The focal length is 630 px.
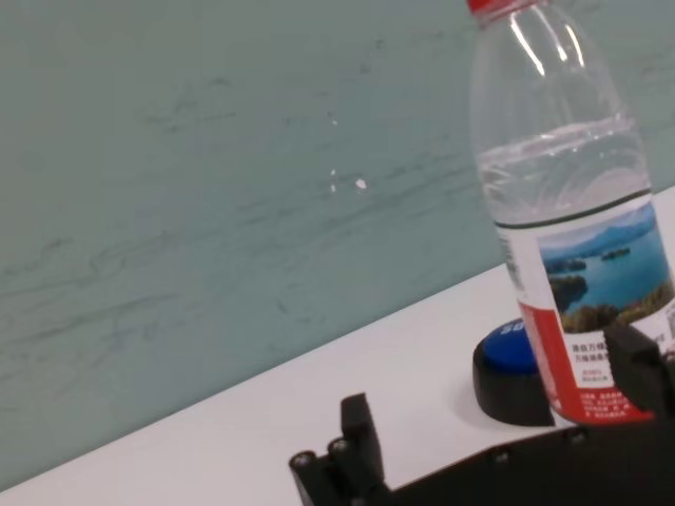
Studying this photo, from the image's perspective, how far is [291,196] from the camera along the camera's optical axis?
54.3 centimetres

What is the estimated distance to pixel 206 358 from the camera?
1.750 ft

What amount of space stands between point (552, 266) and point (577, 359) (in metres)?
0.041

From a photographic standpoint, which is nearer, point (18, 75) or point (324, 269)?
point (18, 75)

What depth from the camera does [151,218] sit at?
505 mm

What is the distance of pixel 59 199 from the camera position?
18.90 inches

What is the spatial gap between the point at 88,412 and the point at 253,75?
30.1cm

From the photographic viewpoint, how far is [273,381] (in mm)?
524

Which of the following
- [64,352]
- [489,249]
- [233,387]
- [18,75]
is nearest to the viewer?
[18,75]

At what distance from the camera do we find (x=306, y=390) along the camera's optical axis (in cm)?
48.5

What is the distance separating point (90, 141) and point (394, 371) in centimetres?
28.7

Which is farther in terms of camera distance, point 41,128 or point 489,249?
point 489,249

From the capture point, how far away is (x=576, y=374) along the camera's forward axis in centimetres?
25.8

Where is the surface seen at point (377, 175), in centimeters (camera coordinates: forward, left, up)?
(56.9, -2.8, 8.0)

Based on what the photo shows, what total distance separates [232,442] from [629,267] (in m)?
0.301

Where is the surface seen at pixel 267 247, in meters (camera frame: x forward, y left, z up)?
(0.541, 0.067, 0.015)

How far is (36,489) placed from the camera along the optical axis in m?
0.470

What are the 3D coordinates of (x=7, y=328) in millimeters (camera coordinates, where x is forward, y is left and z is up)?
(478, 252, -47)

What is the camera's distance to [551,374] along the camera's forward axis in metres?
0.270

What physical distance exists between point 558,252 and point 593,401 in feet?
0.214

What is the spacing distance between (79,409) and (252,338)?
14.5 centimetres

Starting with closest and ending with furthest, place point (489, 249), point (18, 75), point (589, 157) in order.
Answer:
point (589, 157)
point (18, 75)
point (489, 249)

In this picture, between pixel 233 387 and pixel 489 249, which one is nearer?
pixel 233 387
